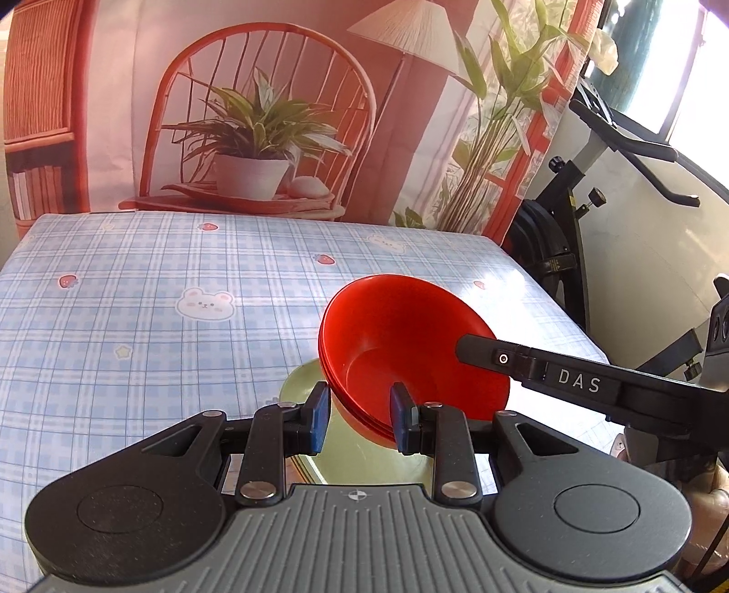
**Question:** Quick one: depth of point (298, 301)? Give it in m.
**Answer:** 0.409m

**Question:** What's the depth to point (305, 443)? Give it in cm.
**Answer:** 9.6cm

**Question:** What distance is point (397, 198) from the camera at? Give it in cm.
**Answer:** 75.9cm

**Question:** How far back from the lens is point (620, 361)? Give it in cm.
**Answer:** 93.7cm

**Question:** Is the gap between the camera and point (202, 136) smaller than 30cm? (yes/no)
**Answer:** no

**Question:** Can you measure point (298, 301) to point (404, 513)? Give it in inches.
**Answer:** 14.4in

